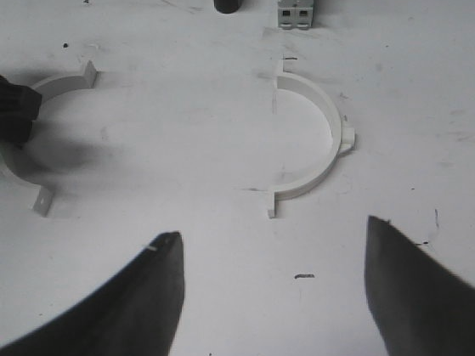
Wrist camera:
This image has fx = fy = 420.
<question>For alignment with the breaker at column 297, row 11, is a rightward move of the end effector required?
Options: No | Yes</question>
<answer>Yes</answer>
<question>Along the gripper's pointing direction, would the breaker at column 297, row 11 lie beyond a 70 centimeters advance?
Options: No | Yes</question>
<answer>No</answer>
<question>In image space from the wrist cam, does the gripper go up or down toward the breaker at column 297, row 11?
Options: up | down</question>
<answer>up</answer>
